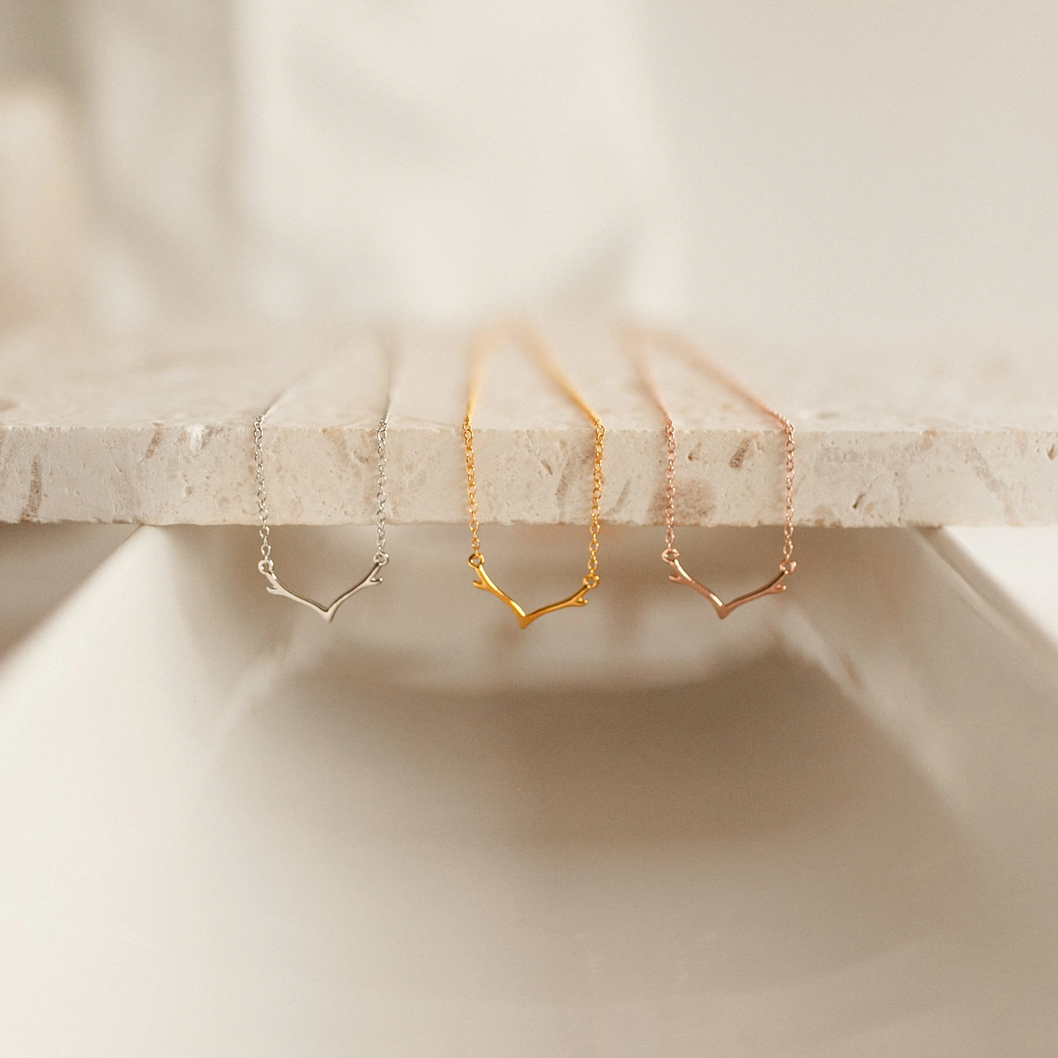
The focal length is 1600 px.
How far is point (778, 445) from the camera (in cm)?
31.1
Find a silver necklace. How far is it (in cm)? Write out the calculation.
Pixel: (265, 527)
Endpoints: (267, 413), (328, 622)
Apparent span = √((328 - 267)² + (622 - 413)²) = 218 px
True span ≈ 4.3 cm
Distance = focal length × true span / apparent span = 1600 × 4.3 / 218 = 31.6 cm
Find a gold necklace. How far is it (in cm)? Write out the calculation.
Pixel: (567, 388)
Endpoints: (510, 323), (544, 613)
Apparent span = √((544 - 510)² + (613 - 323)²) = 292 px
True span ≈ 6.8 cm
Distance = focal length × true span / apparent span = 1600 × 6.8 / 292 = 37.3 cm
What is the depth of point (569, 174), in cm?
45.8
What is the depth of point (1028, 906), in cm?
26.7
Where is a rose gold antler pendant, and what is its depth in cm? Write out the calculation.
Pixel: (716, 598)
Endpoints: (669, 578), (784, 590)
Apparent span = √((784 - 669)² + (590 - 578)²) = 116 px
True span ≈ 2.3 cm
Distance = focal length × true span / apparent span = 1600 × 2.3 / 116 = 31.7 cm
